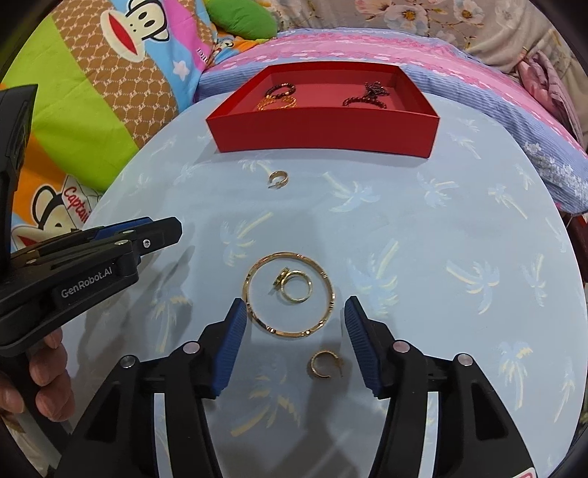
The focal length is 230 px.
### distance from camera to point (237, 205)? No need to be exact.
19 cm

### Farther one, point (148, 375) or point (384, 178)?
point (384, 178)

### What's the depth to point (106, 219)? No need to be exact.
23 cm

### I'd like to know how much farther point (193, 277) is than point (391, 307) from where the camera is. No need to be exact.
3 cm

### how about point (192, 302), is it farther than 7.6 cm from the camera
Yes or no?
yes

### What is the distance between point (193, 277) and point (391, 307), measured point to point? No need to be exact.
14 cm

